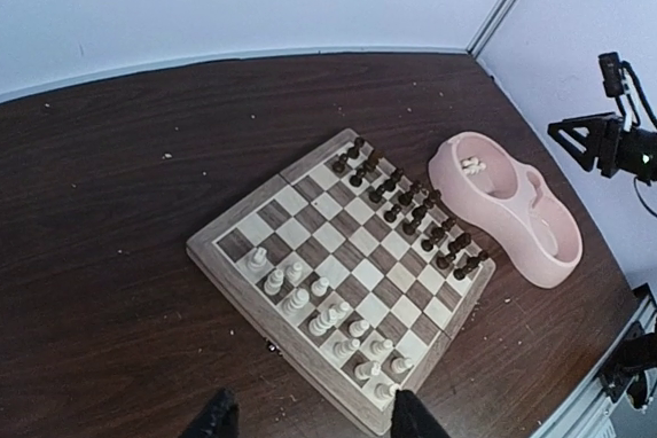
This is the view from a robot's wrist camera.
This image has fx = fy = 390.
What left-right shift would put the TCP in line with the board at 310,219?
Answer:
0.007 meters left
Looking at the image, is the pawn at 391,213 situated on the gripper's left or right?
Answer:
right
How much more forward travel do the fingers need to be level with the pawn at 391,213?
Answer:
0.362 meters
